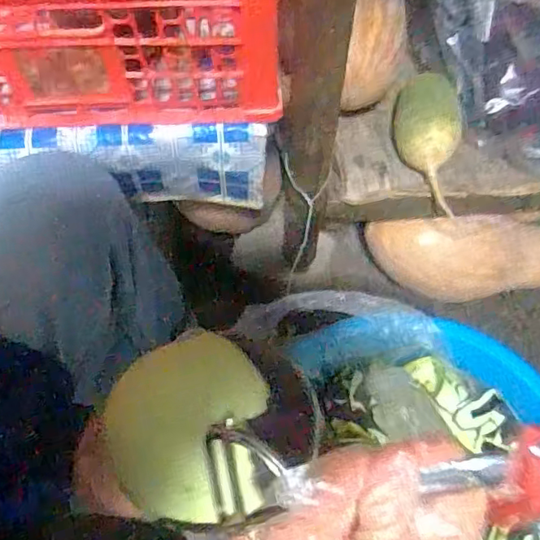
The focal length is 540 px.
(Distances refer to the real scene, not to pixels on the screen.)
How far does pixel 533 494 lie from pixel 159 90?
0.402m

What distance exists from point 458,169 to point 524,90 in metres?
0.116

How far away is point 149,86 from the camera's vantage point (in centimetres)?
46.3

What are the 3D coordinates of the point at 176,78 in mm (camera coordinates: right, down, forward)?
(-79, -160, 456)

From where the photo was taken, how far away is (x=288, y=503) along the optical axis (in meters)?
0.209

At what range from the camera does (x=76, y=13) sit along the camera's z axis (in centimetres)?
38.7

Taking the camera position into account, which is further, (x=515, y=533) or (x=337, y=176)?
(x=337, y=176)

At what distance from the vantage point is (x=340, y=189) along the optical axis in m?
0.640

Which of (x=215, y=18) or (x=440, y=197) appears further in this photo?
(x=440, y=197)

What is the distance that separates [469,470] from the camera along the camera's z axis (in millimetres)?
231

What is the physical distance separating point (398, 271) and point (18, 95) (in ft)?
1.845

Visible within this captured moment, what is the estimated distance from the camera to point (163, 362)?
0.944 ft

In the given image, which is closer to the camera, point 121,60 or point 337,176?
point 121,60

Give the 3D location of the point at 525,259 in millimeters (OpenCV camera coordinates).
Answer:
(384, -16, 816)

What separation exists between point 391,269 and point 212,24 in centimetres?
51.5

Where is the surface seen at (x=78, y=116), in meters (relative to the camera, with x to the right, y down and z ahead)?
(-0.172, -0.138, 0.489)

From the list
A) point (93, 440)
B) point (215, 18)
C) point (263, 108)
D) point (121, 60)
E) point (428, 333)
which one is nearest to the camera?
point (93, 440)

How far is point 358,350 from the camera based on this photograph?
0.558m

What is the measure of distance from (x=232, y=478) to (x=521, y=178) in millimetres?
579

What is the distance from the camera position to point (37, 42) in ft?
1.356

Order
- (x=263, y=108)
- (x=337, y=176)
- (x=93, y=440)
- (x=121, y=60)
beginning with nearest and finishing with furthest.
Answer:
(x=93, y=440) < (x=121, y=60) < (x=263, y=108) < (x=337, y=176)

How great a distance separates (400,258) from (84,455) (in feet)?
1.877

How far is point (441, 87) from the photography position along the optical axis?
2.132 ft
